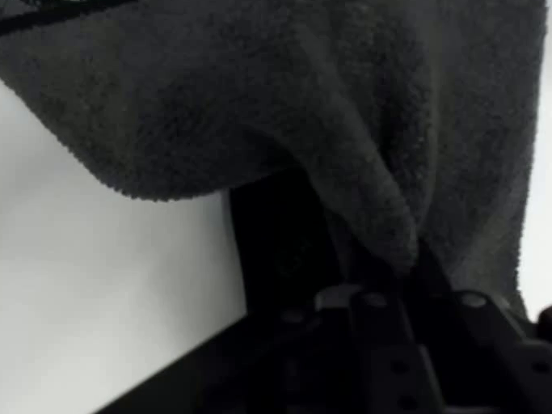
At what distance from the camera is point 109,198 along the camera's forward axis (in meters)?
0.210

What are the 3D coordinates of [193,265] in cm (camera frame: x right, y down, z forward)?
(-3.0, 2.1, 21.3)

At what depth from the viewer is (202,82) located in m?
0.145

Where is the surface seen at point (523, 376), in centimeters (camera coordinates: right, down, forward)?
(4.0, 2.7, 9.5)

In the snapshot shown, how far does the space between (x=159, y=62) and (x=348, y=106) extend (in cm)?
4.7

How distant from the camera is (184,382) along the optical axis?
0.328 feet

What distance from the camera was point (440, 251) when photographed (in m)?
0.150

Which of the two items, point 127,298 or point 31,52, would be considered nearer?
point 31,52

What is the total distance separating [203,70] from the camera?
0.475 feet

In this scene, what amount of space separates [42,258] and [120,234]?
0.093 feet

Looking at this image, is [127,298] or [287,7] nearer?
[287,7]

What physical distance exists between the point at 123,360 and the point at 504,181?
143 millimetres

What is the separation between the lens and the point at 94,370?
0.698ft

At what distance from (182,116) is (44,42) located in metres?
0.039

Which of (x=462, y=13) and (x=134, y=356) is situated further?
(x=134, y=356)

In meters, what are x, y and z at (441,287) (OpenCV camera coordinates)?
(0.038, 0.019, 0.137)

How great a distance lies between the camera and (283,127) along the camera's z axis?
0.146m

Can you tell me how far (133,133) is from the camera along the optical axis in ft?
0.485

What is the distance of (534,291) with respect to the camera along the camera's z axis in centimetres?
22.2

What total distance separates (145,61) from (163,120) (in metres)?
0.015

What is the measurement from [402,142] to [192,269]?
0.099 meters
